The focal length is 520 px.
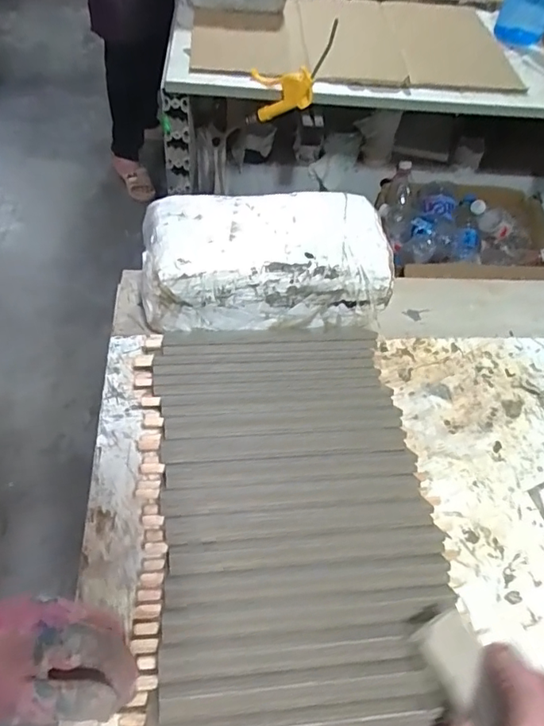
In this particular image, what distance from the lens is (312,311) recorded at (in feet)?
1.747

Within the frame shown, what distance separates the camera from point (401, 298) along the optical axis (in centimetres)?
62.0

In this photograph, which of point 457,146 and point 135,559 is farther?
point 457,146

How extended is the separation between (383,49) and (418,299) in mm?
778

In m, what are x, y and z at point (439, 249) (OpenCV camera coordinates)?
(0.406, -0.276, 1.294)

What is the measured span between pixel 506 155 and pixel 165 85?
0.911 metres

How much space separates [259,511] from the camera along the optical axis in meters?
0.387

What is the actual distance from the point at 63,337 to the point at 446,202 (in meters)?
1.289

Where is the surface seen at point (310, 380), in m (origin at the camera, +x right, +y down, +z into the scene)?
(0.035, 0.016, 0.468)

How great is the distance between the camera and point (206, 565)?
0.361 meters

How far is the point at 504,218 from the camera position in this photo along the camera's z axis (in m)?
1.340

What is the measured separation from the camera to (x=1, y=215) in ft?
7.783

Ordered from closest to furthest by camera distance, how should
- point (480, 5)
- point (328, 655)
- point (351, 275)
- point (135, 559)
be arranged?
1. point (328, 655)
2. point (135, 559)
3. point (351, 275)
4. point (480, 5)

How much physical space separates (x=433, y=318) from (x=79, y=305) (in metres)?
1.589

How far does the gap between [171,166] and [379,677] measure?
1007 mm

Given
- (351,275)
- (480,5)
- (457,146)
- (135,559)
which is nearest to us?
(135,559)

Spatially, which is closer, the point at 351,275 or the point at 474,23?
the point at 351,275

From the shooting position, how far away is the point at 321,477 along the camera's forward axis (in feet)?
1.342

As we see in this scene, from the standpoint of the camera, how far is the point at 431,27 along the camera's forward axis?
44.75 inches

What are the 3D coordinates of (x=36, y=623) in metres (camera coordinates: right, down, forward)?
(-0.139, 0.154, 0.296)

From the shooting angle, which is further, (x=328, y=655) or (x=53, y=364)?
(x=53, y=364)

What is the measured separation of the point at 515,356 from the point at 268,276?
0.945 ft

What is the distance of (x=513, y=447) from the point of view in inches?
19.91
